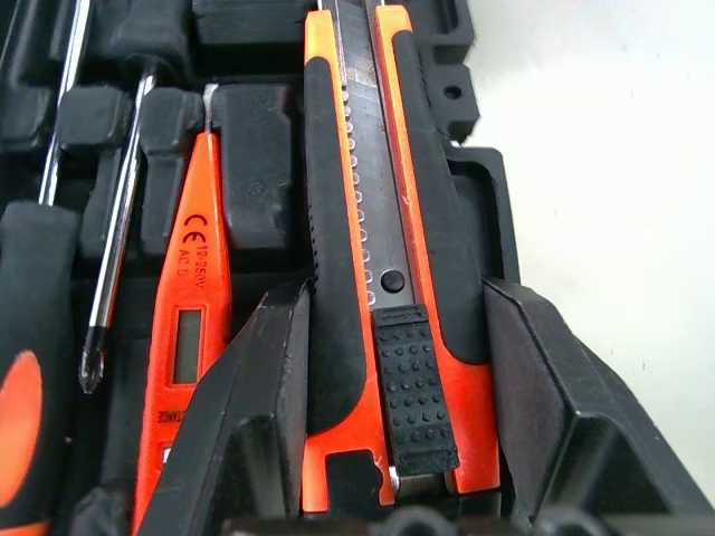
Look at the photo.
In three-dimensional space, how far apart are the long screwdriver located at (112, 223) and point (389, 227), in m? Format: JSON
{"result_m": 0.068}
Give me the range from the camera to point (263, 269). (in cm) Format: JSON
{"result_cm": 10.9}
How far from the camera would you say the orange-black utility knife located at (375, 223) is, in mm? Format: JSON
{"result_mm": 110}
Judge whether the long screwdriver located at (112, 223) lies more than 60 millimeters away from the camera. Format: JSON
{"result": true}
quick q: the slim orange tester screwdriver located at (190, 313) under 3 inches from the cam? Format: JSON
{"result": false}
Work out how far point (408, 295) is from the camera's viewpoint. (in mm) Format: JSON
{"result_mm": 101}
